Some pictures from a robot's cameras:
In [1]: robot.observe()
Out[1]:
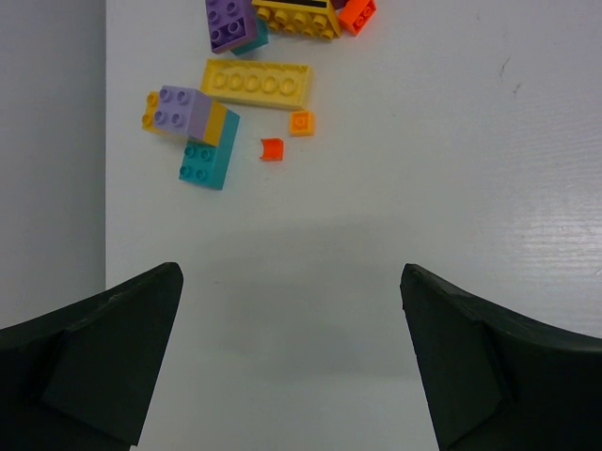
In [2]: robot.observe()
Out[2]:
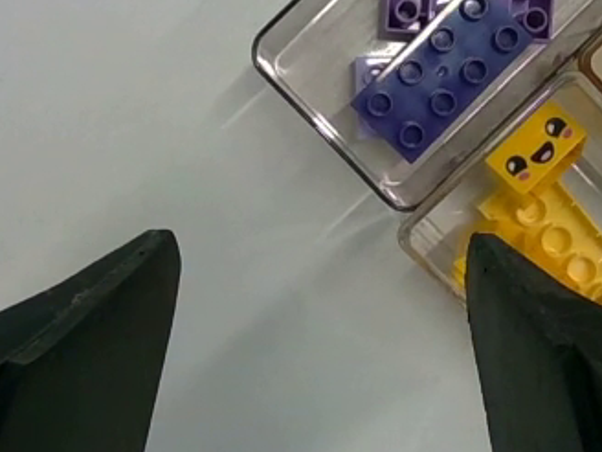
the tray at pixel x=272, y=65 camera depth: 286 millimetres.
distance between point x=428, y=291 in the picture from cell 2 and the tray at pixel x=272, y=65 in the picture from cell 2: 113 millimetres.
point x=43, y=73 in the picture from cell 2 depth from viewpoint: 291 millimetres.
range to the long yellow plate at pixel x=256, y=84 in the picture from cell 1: 289 millimetres.
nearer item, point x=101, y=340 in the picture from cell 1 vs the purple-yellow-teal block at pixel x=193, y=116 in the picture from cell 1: Point x=101, y=340 in the picture from cell 1.
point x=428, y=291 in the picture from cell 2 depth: 299 millimetres.
